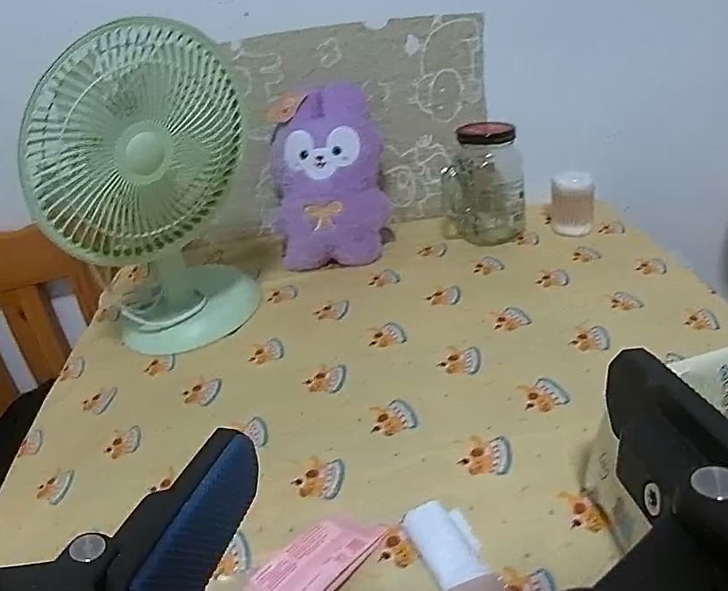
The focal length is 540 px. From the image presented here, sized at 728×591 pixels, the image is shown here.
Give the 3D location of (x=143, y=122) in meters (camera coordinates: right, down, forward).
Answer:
(-0.187, -0.137, 0.407)

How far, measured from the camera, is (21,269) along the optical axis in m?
0.72

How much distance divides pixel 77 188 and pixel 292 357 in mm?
250

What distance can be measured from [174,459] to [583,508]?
30.7 cm

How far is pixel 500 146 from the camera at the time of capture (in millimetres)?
602

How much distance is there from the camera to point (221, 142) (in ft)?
1.56

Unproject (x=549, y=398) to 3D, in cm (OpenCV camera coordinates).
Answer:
(14.2, 8.1, 40.1)

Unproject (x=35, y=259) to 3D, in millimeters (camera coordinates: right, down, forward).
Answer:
(-502, -48, 712)

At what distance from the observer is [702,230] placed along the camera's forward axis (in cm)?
79.2

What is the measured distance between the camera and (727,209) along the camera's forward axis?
77.3cm

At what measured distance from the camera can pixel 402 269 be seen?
62.7cm

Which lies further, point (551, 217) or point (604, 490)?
point (551, 217)

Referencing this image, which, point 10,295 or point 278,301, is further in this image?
point 10,295

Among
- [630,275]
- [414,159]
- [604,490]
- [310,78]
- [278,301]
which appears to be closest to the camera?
[604,490]

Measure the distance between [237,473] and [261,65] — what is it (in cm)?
64.3

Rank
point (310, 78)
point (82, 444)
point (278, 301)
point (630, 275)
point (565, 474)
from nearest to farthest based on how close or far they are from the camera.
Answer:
point (565, 474), point (82, 444), point (630, 275), point (278, 301), point (310, 78)

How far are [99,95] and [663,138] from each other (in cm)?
75.2

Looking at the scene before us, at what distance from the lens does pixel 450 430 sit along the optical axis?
0.39m

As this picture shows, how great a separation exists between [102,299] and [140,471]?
364 mm

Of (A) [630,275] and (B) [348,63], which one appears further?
(B) [348,63]

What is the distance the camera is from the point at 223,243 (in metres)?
0.76

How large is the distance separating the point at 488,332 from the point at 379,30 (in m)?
0.41

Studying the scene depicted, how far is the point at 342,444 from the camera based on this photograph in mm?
397
